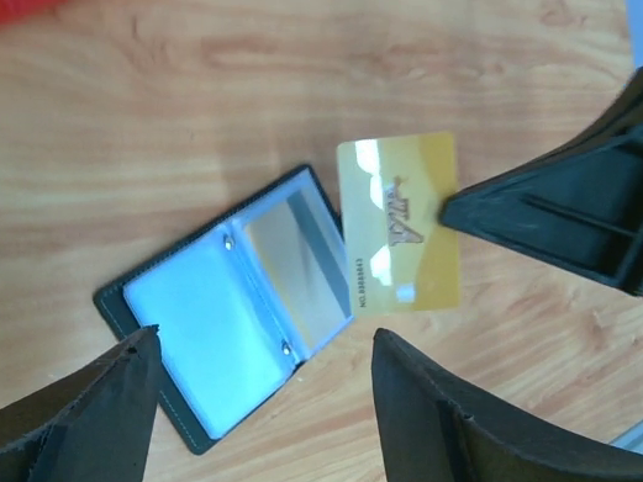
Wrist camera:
Question: how long the tan credit card is (inches)? Write numbers in words.
Answer: Three inches.

Question: check: width of the tan credit card < 0.7 inches?
Answer: No.

Question: Estimate the camera's range to the tan credit card. In inches, please. Write numbers in words.
Answer: Nine inches.

